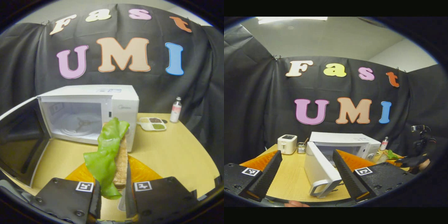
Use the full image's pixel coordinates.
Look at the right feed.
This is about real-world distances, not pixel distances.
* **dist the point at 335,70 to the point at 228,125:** 102.6 cm
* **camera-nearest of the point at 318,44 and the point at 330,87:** the point at 330,87
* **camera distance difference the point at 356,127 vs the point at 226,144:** 60.6 cm
